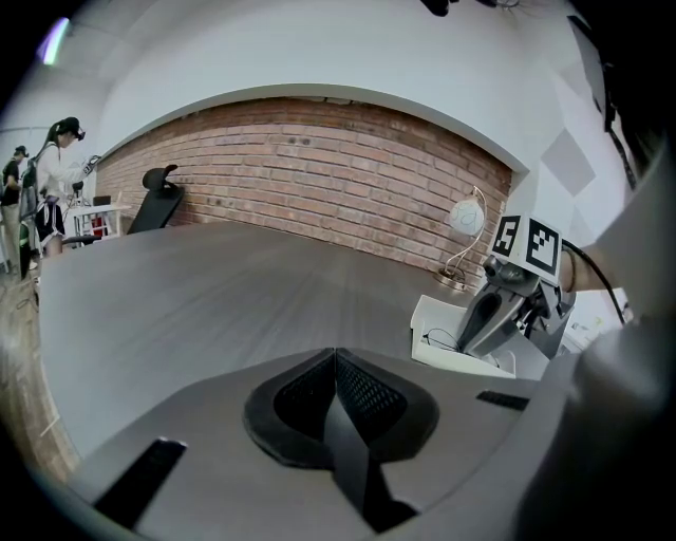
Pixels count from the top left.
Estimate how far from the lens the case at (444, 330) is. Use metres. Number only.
0.217

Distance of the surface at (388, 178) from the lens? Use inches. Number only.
24.8

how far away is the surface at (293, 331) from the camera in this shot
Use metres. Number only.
0.174

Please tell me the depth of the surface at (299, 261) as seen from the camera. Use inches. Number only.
16.1

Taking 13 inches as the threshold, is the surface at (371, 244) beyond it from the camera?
yes

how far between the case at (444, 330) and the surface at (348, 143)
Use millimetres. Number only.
781

